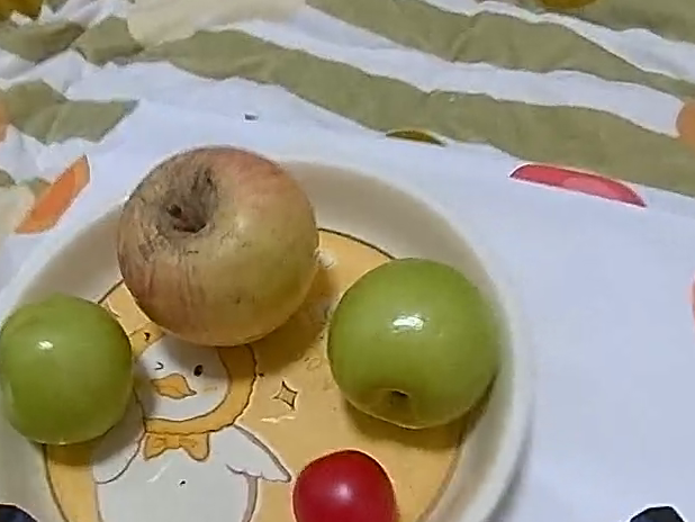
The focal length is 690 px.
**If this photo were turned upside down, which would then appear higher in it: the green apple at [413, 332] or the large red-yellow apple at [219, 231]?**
The green apple

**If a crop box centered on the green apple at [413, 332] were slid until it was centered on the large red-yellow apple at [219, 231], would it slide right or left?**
Left

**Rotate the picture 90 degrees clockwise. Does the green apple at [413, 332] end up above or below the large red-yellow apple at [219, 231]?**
Below

